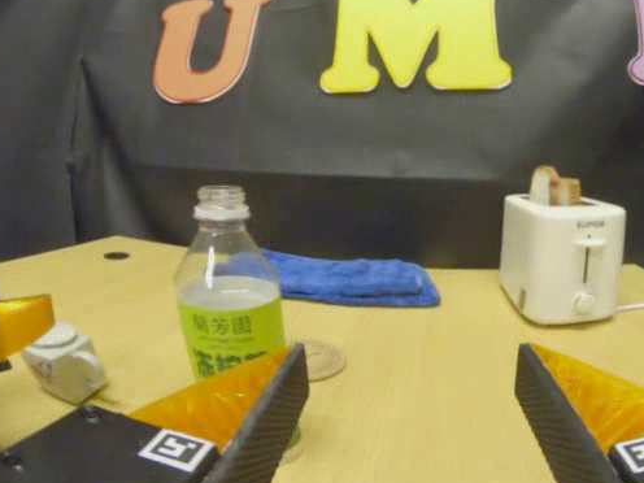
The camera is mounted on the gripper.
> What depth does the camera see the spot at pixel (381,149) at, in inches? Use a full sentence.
Relative to the camera, the spot at pixel (381,149) sits at a depth of 28.0 in.
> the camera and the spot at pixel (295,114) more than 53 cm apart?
Yes.
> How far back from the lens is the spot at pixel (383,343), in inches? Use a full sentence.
The spot at pixel (383,343) is at a depth of 18.3 in.
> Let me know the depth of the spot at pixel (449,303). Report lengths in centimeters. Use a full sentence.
The estimated depth of the spot at pixel (449,303) from the camera is 57.4 cm.
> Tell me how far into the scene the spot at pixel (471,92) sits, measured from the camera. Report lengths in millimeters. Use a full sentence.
Seen from the camera, the spot at pixel (471,92) lies at a depth of 626 mm.
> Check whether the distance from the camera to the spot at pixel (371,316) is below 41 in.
Yes.
